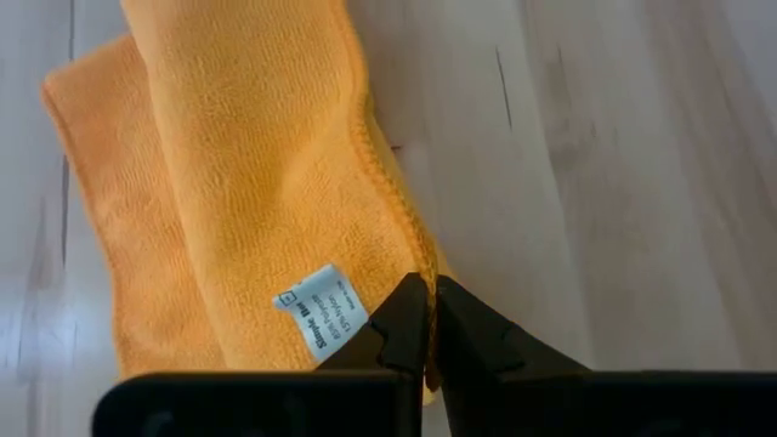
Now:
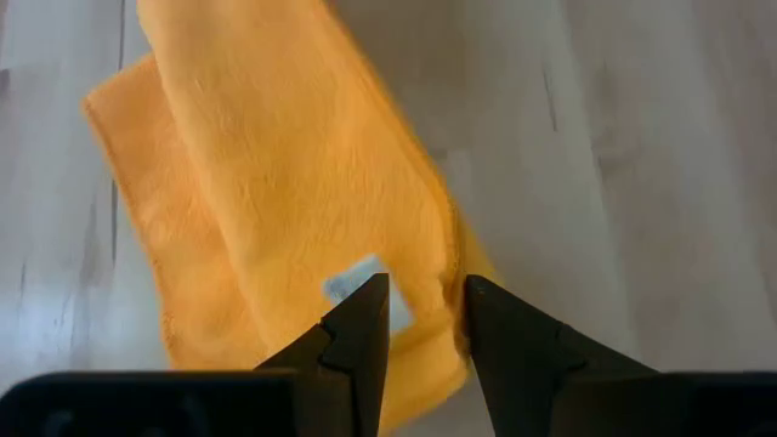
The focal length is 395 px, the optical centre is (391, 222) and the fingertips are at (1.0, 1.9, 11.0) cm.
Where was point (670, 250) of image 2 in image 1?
[626, 245]
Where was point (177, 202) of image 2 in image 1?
[136, 196]
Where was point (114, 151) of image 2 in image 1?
[72, 138]
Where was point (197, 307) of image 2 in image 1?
[150, 307]
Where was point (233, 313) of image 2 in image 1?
[187, 314]
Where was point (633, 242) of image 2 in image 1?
[589, 238]
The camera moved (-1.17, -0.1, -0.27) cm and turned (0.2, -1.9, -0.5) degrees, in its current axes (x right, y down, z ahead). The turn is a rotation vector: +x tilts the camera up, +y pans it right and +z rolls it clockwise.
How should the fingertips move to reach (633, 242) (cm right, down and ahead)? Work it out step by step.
Same point in image 1: (589, 238)
Lens distortion: small
Corrected for the turn = (589, 238) rotated by (-0.2, 1.9, 0.5) degrees = (606, 241)
Shift in x = 606 − 633 = -27 px
Pixels from centre = 606 − 391 = 215 px
Depth = (focal length × move right − pixels from centre × move ahead) ÷ shift = (395 × (-1.17) − 215 × (-0.27)) ÷ (-27) = (-462.15 − (-58.05)) ÷ (-27) = -404.1 ÷ (-27) = 15.0 cm
Right of the camera = (x − centre x) × depth ÷ focal length = (633 − 391) × 15.0 ÷ 395 = 9.2 cm
Down from the camera = (y − centre y) × depth ÷ focal length = (242 − 222) × 15.0 ÷ 395 = 0.8 cm
From the fingertips = (right, down, depth) − fingertips = (9.2, 0.8, 15.0) − (1.0, 1.9, 11.0) = (8.2, -1.1, 4.0) cm
Between the fingers? no
